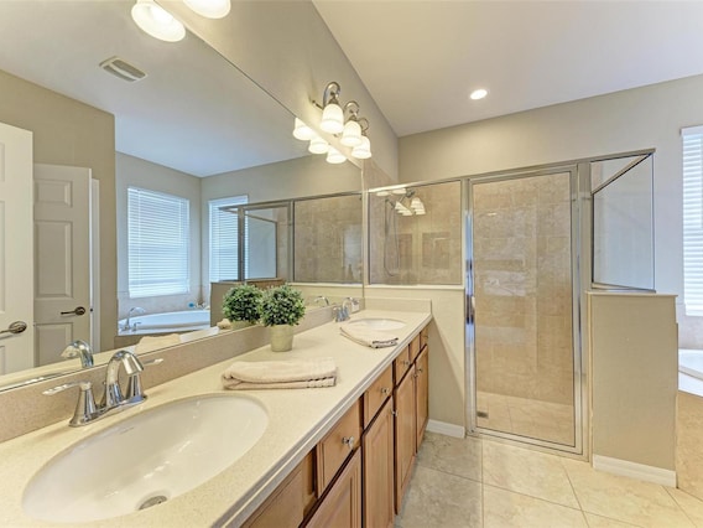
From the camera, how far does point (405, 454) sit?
1423mm

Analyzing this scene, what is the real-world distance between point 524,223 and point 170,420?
2.76 metres

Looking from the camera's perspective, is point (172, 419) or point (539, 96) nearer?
point (172, 419)

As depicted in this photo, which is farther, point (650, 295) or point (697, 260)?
point (697, 260)

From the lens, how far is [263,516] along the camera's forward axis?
516 millimetres

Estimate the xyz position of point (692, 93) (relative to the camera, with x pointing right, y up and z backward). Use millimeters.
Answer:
(2583, 1289, -2168)

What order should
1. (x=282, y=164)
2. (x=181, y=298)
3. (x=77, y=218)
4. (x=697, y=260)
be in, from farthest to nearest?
(x=697, y=260) > (x=282, y=164) > (x=181, y=298) > (x=77, y=218)

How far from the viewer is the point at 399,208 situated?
8.72 ft

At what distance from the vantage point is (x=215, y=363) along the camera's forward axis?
106 cm

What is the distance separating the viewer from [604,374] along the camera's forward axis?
5.70ft

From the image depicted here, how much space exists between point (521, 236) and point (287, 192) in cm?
208

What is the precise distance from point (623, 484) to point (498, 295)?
140 centimetres

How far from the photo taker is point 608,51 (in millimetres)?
1931

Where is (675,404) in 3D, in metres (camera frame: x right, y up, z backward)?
(1.79, -0.78, -1.58)

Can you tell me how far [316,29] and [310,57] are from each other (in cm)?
21

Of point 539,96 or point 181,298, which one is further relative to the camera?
point 539,96

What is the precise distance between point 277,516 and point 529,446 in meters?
2.12

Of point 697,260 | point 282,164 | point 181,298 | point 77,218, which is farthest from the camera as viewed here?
point 697,260

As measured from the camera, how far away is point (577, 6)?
5.29ft

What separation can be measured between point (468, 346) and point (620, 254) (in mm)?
1207

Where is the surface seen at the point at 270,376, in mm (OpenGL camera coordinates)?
(-241, -333, -851)

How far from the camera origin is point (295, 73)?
1.51 m

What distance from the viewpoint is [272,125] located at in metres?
1.41
